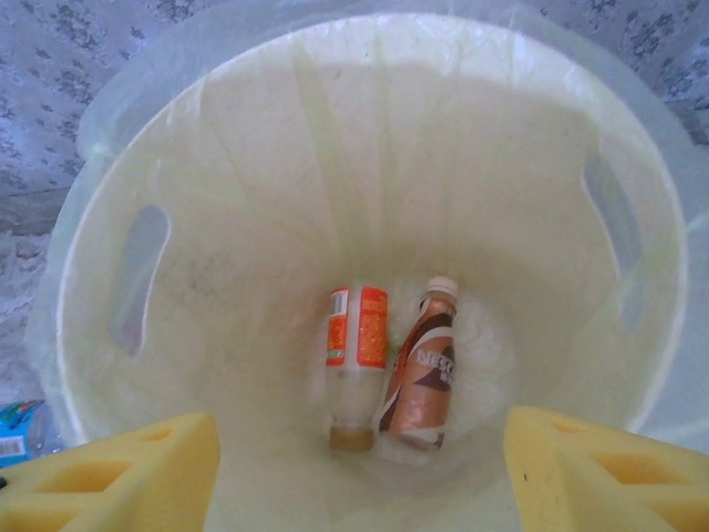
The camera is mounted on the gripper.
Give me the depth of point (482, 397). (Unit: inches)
Approx. 16.3 inches
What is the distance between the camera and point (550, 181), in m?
Approx. 0.245 metres
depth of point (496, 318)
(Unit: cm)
Approx. 43.1 centimetres
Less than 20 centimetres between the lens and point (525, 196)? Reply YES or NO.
NO
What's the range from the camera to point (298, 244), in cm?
Approx. 37.3 centimetres
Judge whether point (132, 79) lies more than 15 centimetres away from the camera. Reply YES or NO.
YES
